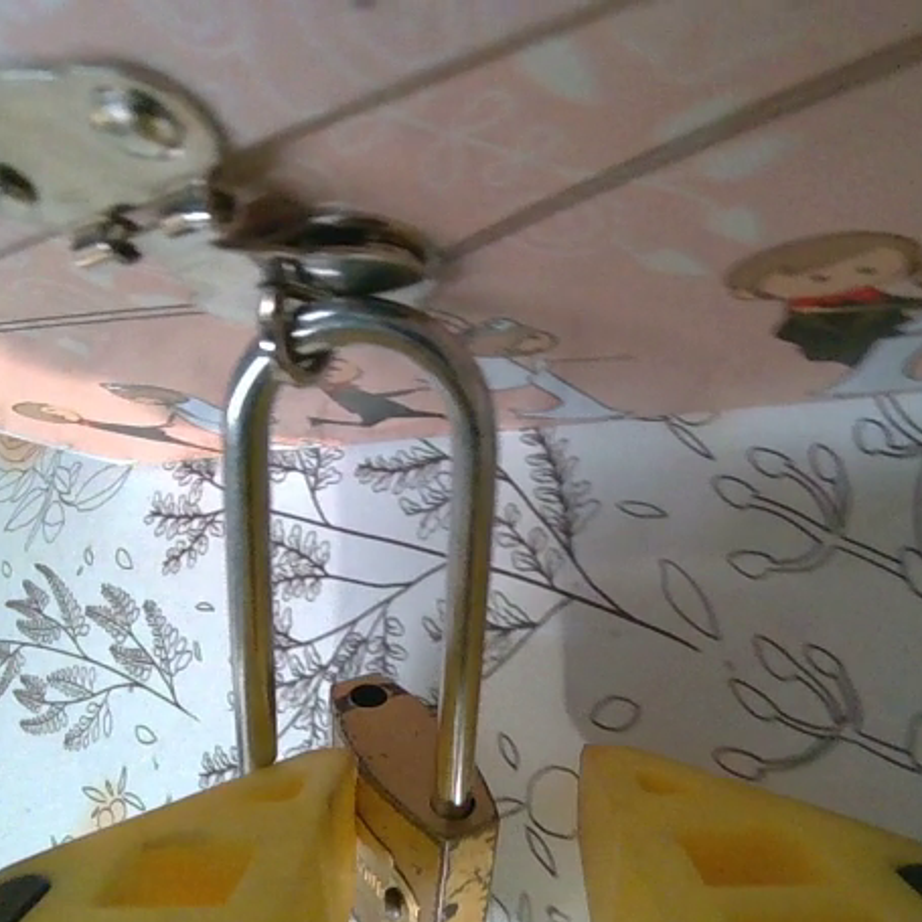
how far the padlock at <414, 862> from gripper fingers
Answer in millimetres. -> Right now, the padlock at <414, 862> is 10 millimetres from the gripper tips.
